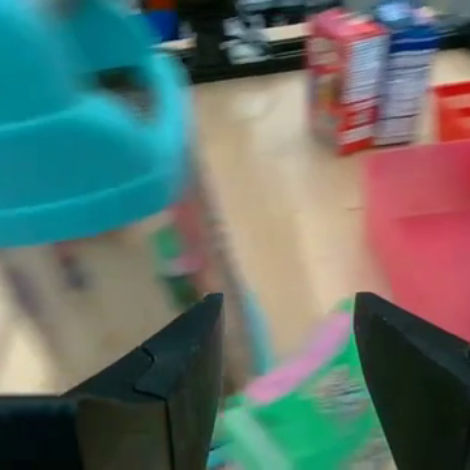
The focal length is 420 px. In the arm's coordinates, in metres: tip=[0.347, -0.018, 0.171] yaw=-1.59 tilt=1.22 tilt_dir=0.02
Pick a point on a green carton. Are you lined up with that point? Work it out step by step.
Green carton: at (304, 405)
Spot straight below the gripper: (296, 407)
Error right in the picture ≈ 0.003 m
Error up in the picture ≈ 0.001 m
Picture right, in the arm's axes = (cos(yaw), sin(yaw)) = (cos(-1.59), sin(-1.59)) = (-0.019, -1.000)
Picture up, in the arm's axes = (-sin(yaw), cos(yaw)) = (1.000, -0.019)
Move = error right · picture right + error up · picture up = 0.003 · (-0.019, -1.000) + 0.001 · (1.000, -0.019) = (0.001, -0.003) m
Target = tip + move = (0.347, -0.018) + (0.001, -0.003) = (0.348, -0.021) m
Length of the move = √(0.001² + (-0.003)²) = 0.003 m
Lined up (within 0.02 m)? 0.003 < 0.02, so yes
